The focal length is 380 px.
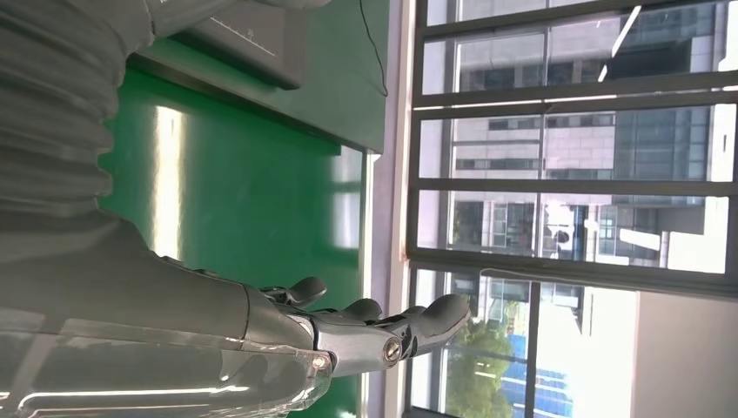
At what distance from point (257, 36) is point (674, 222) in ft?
8.590

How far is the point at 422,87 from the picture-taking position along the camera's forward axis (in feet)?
9.652

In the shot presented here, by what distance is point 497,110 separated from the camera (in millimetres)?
2669

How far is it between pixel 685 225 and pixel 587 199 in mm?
517

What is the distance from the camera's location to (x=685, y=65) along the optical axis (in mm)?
2207

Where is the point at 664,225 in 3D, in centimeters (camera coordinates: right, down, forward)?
(175.8, 7.2, 219.7)

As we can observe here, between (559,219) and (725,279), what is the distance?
87.5 centimetres

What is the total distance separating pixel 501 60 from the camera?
268.3 cm

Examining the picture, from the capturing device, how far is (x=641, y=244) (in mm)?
2245

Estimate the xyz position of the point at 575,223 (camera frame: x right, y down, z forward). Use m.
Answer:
(1.352, 0.062, 2.423)

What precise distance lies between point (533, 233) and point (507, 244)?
18.0 cm

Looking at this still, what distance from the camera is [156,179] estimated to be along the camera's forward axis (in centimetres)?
40.6

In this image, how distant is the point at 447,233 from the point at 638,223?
46.76 inches

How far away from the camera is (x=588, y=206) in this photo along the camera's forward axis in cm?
239.5

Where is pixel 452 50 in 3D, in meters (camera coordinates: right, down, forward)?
(0.650, -1.248, 2.844)

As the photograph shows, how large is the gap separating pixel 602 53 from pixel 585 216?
106.1 centimetres

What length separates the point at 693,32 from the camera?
2.197 m

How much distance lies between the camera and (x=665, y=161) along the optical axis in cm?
222.0
